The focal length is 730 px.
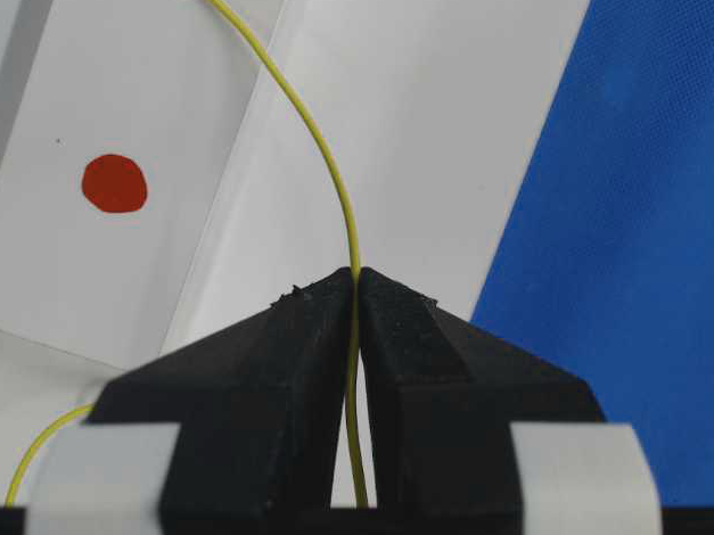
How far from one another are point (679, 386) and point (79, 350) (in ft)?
0.634

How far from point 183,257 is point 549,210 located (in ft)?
0.381

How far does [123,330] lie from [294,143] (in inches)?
2.81

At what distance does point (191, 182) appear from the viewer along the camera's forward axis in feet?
0.638

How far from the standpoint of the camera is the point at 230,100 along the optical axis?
0.193 metres

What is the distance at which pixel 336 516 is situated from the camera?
0.234 feet

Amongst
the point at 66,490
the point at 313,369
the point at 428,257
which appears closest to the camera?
the point at 66,490

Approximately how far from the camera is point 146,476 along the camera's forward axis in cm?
6.4

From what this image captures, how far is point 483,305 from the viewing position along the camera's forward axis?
23.1cm

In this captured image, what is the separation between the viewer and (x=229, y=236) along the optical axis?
210 millimetres

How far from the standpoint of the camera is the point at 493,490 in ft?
0.208

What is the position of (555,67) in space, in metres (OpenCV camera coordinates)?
(0.060, -0.061, 0.220)

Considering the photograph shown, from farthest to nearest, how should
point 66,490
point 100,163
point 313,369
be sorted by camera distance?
point 100,163, point 313,369, point 66,490

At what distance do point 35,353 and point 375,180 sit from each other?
0.353ft

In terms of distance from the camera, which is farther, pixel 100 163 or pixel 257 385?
pixel 100 163

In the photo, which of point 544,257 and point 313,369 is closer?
point 313,369

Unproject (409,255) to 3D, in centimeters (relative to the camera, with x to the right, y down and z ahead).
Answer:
(1.6, -0.4, 21.9)

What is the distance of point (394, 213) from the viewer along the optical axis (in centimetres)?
21.7

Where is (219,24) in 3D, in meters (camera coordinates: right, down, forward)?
(-0.036, -0.064, 0.189)

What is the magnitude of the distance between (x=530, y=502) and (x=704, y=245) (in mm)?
210

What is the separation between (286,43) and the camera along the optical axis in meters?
0.200

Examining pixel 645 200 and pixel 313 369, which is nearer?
pixel 313 369

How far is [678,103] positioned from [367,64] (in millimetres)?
106
